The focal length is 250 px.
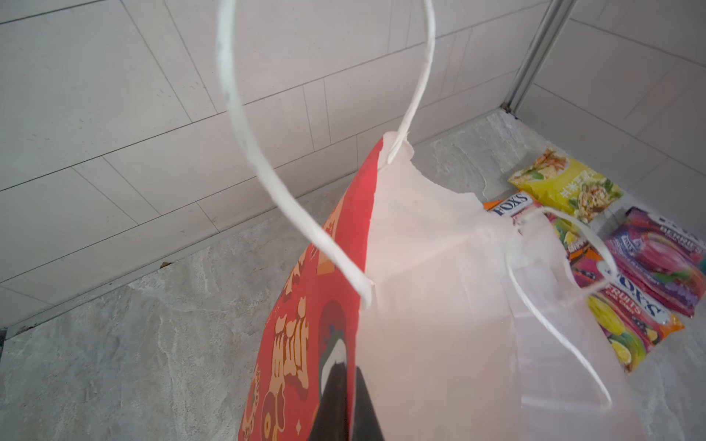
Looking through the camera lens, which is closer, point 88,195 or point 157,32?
point 157,32

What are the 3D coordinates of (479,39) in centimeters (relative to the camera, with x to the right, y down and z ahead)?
(26.8, -35.3, 47.9)

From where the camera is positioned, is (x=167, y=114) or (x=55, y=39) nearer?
(x=55, y=39)

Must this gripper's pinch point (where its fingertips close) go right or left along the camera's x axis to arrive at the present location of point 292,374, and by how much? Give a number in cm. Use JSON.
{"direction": "left", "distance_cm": 2.3}

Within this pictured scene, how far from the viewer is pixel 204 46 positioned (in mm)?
320

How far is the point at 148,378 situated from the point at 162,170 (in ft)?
0.989

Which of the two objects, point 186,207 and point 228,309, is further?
point 186,207

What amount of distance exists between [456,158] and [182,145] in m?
0.541

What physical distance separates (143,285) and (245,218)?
203 millimetres

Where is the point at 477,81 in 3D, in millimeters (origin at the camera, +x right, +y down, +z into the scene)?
(304, -320, 554)

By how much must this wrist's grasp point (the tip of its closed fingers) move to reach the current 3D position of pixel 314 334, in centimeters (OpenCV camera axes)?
(-1.1, -1.0, 1.3)

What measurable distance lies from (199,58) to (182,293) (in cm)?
33.9

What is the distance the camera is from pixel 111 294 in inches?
16.90

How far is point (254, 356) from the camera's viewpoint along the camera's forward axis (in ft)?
1.192

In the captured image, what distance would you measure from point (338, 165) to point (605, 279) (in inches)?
19.80

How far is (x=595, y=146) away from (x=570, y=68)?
0.185 meters

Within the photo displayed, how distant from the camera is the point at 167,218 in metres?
0.466

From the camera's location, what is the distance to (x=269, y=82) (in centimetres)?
38.3

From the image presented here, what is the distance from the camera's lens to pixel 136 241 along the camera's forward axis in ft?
1.520

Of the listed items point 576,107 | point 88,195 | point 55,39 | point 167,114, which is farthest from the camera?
point 576,107

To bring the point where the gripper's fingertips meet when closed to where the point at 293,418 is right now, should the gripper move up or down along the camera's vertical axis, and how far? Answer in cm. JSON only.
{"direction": "down", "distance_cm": 2.4}

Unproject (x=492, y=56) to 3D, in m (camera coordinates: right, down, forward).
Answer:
(0.317, -0.350, 0.520)

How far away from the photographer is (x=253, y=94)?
0.387 meters

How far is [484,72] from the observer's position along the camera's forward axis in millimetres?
544

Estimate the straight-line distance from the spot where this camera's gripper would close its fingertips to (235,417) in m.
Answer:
0.324

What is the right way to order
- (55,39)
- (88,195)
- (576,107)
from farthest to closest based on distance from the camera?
(576,107)
(88,195)
(55,39)

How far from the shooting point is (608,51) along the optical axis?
51.9cm
